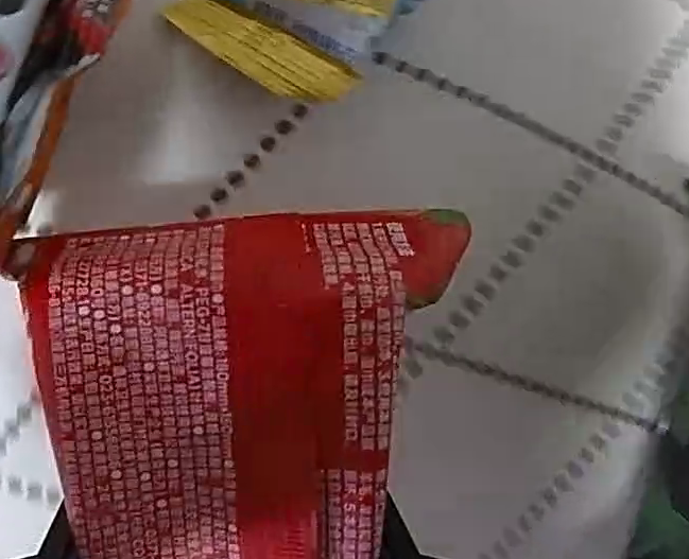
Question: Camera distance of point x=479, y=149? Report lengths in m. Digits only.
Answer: 0.113

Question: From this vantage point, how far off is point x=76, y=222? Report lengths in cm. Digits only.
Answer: 9.8

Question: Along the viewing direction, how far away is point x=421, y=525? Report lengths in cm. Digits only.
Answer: 12.1

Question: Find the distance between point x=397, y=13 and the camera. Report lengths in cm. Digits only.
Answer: 10.5

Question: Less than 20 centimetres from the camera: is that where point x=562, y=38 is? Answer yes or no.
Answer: yes

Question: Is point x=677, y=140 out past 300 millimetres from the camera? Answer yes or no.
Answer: no

